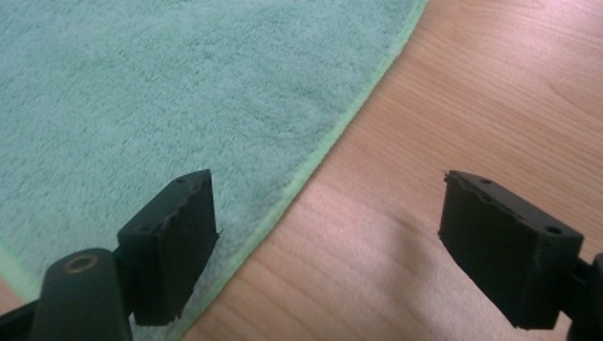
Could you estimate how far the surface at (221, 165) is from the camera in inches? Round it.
5 inches
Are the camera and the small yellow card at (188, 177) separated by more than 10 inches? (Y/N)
small yellow card not found
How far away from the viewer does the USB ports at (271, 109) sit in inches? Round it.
no USB ports in view
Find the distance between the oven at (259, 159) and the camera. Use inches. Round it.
oven not found
